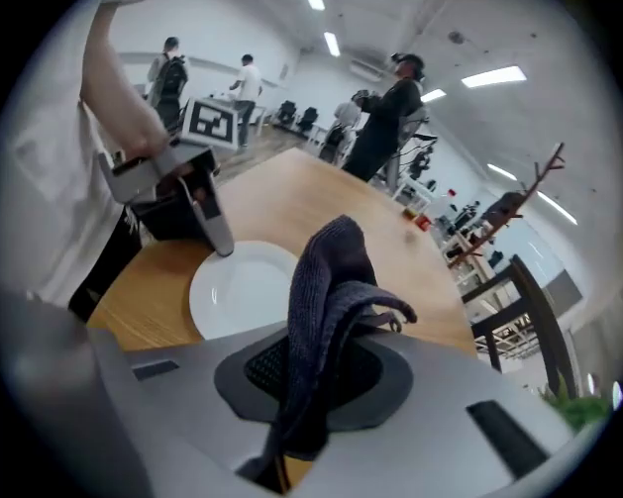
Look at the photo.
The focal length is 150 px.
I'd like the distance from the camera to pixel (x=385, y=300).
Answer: 3.1 in
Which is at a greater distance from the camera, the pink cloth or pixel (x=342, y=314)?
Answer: can't see any pink cloth
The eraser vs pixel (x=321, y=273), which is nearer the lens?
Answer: not in this picture
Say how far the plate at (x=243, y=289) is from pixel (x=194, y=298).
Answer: 2.2 in
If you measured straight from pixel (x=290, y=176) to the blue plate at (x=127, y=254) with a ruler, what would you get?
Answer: not in this picture
